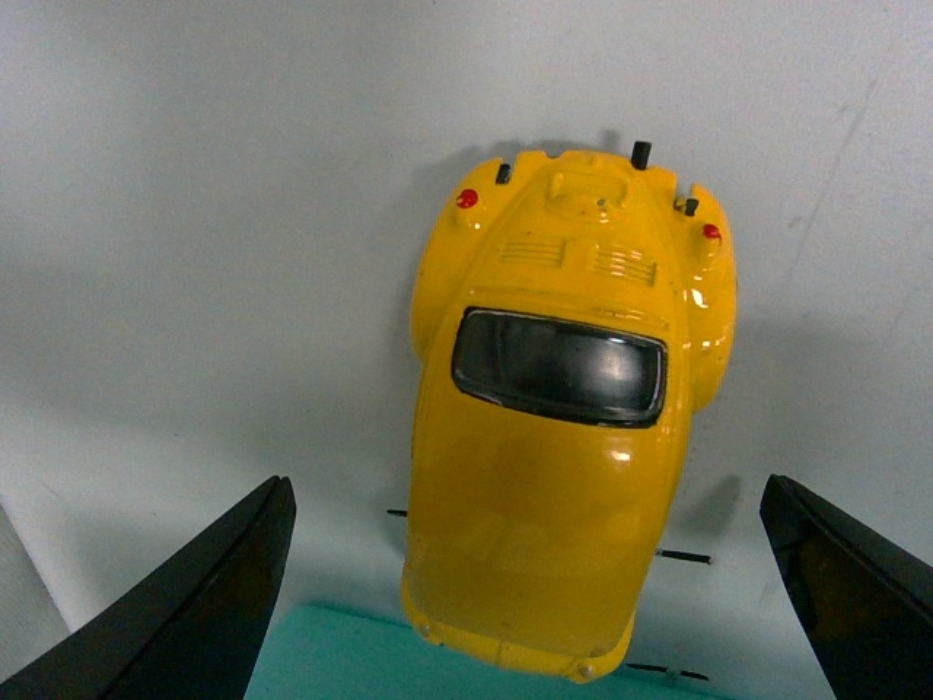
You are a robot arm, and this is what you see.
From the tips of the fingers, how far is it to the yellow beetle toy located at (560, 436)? 2.9 centimeters
